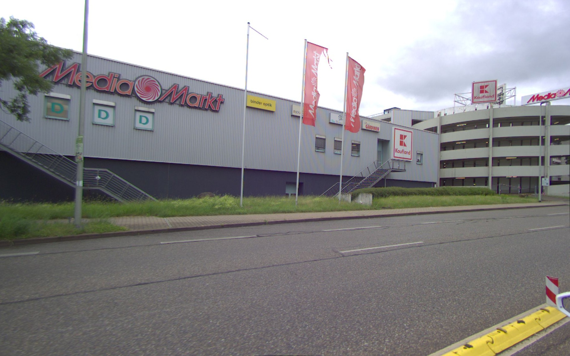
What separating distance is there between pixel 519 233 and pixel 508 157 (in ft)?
159

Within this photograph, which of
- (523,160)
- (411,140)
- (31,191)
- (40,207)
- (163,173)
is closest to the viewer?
(40,207)

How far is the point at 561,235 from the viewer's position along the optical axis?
8967 millimetres

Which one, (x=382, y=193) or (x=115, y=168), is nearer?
(x=115, y=168)

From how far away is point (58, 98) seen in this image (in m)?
19.8

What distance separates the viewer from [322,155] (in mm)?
31857

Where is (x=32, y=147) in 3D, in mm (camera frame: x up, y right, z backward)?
(2053, -16528, -18976)

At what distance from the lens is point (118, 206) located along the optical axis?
534 inches

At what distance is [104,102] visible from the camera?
21.1 meters

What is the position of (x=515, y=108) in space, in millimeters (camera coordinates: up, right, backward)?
(10425, 34397, -44007)

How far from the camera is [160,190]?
23440 millimetres

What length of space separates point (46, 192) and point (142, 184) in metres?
5.85

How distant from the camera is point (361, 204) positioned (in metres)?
18.8

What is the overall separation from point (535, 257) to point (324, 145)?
86.8ft

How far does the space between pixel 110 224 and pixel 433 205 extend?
65.6ft

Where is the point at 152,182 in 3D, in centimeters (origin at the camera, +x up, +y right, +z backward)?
(-14, -1063, -2304)

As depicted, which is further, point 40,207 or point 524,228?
point 40,207

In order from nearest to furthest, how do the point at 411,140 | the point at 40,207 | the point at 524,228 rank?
the point at 524,228, the point at 40,207, the point at 411,140

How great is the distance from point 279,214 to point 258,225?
280 centimetres

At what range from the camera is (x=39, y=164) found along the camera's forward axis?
56.9 feet

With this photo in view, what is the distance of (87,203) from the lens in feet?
43.2

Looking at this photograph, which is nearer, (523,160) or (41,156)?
(41,156)

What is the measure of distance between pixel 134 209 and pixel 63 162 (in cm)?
826
